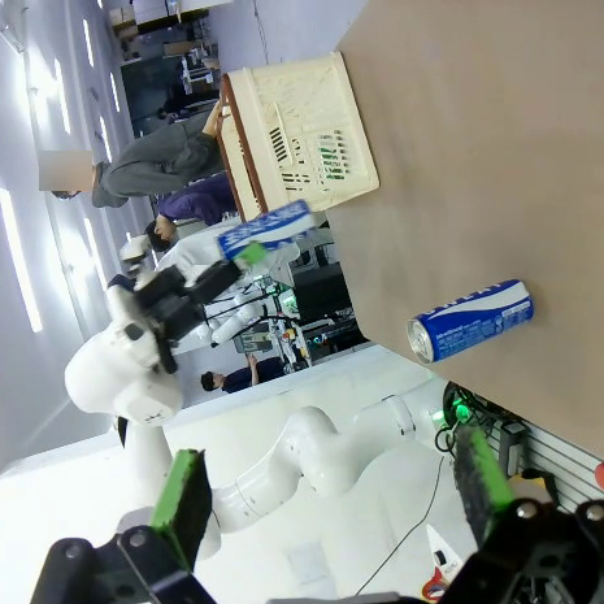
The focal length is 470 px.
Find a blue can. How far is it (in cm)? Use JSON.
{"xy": [477, 317], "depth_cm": 46.2}
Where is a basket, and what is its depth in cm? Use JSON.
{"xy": [304, 148], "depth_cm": 71.9}
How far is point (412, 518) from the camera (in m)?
1.359
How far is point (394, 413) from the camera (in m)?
1.006
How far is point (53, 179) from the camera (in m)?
1.650
